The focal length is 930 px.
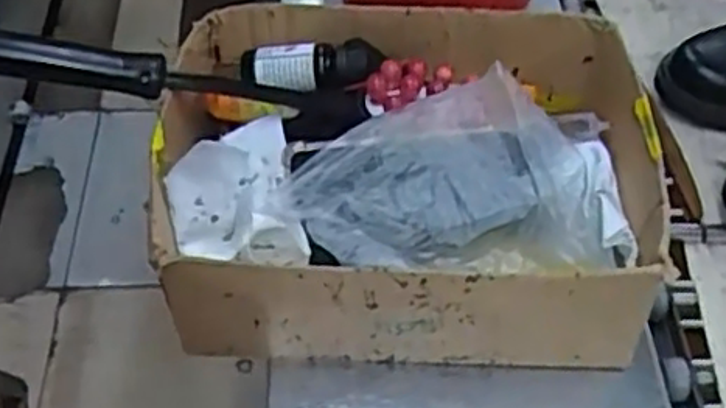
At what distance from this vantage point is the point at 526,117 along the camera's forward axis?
533 millimetres

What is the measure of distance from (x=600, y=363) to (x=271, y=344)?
190 millimetres

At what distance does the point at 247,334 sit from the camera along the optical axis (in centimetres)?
52.7

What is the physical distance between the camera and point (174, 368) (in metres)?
1.40

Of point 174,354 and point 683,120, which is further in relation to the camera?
point 174,354

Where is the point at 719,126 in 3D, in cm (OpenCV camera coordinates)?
(26.6, -5.8, 69.9)

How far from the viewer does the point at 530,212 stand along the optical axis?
0.52 m

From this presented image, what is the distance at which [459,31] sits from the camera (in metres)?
0.59

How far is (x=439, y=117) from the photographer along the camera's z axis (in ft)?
1.77

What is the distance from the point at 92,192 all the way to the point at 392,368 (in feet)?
3.57

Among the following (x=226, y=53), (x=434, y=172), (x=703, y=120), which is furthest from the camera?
(x=703, y=120)

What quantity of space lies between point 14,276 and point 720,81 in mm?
1117

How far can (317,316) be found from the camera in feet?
1.65

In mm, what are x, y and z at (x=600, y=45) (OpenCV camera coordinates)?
(147, -98, 577)

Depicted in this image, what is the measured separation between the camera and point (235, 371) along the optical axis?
1366mm

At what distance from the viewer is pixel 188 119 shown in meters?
0.57

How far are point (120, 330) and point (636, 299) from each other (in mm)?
1064

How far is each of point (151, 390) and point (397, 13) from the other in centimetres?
96.6

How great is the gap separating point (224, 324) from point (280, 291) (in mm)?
53

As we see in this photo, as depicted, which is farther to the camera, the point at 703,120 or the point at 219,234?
the point at 703,120

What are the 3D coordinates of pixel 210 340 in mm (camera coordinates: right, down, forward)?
(-88, 78, 535)

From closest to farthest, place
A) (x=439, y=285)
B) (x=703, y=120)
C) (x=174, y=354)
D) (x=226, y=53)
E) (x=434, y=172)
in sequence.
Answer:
1. (x=439, y=285)
2. (x=434, y=172)
3. (x=226, y=53)
4. (x=703, y=120)
5. (x=174, y=354)
